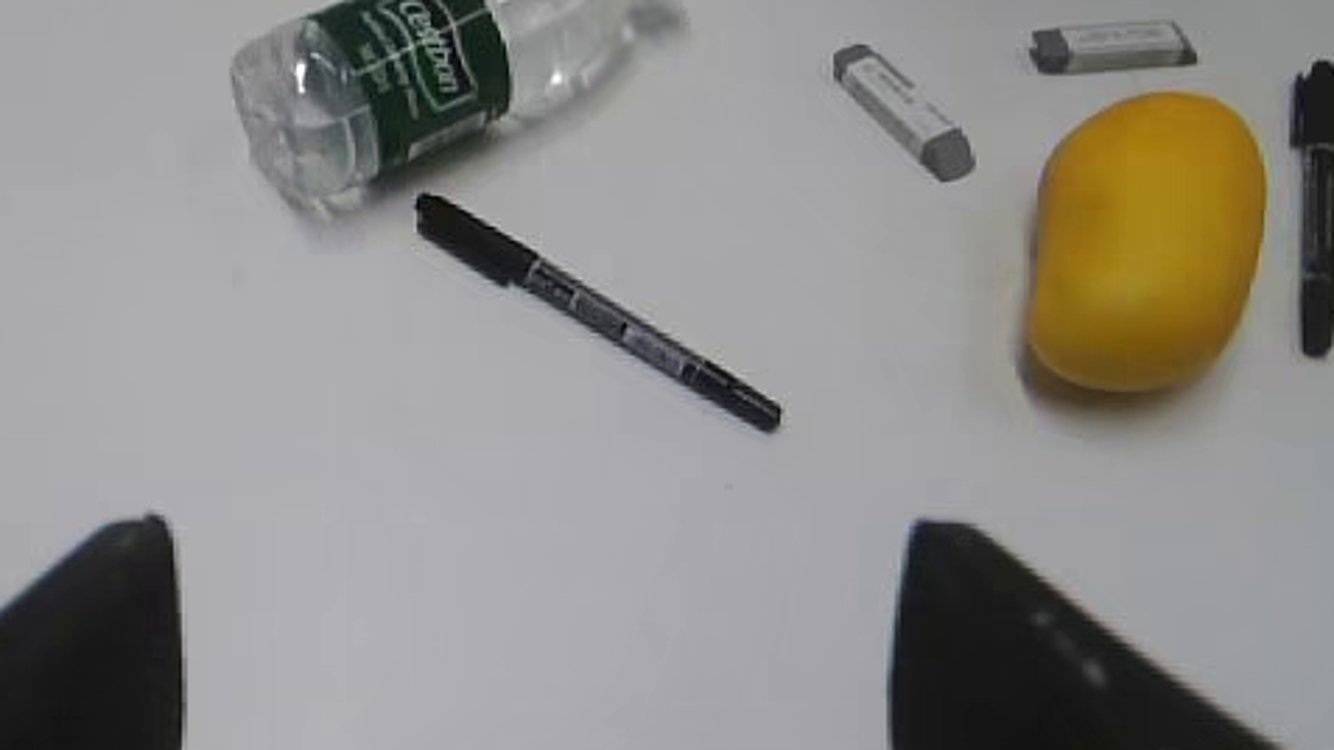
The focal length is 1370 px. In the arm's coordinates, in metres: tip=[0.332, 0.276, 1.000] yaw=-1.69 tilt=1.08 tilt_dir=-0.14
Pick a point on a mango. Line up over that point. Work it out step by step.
Mango: pixel (1150, 208)
Where the gripper would land: below the picture
Error right in the picture ~ 0.194 m
Error up in the picture ~ 0.222 m
Picture right, in the arm's axes = (cos(yaw), sin(yaw)) = (cos(-1.69), sin(-1.69)) = (-0.119, -0.993)
Picture up, in the arm's axes = (-sin(yaw), cos(yaw)) = (0.993, -0.119)
Move = error right * picture right + error up * picture up = 0.194 * (-0.119, -0.993) + 0.222 * (0.993, -0.119) = (0.197, -0.219) m
Target = tip + move = (0.332, 0.276) + (0.197, -0.219) = (0.529, 0.057) m
Distance to move = sqrt(0.197**2 + (-0.219)**2) = 0.295 m
Lined up before the move (within 0.02 m)? 0.295 >= 0.02, so no
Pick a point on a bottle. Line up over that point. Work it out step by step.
Bottle: pixel (404, 68)
Where the gripper would land: below the picture
Error right in the picture ~ -0.028 m
Error up in the picture ~ 0.280 m
Picture right, in the arm's axes = (cos(yaw), sin(yaw)) = (cos(-1.69), sin(-1.69)) = (-0.119, -0.993)
Picture up, in the arm's axes = (-sin(yaw), cos(yaw)) = (0.993, -0.119)
Move = error right * picture right + error up * picture up = -0.028 * (-0.119, -0.993) + 0.280 * (0.993, -0.119) = (0.281, -0.006) m
Target = tip + move = (0.332, 0.276) + (0.281, -0.006) = (0.613, 0.270) m
Distance to move = sqrt(0.281**2 + (-0.006)**2) = 0.281 m
Lined up before the move (within 0.02 m)? 0.281 >= 0.02, so no
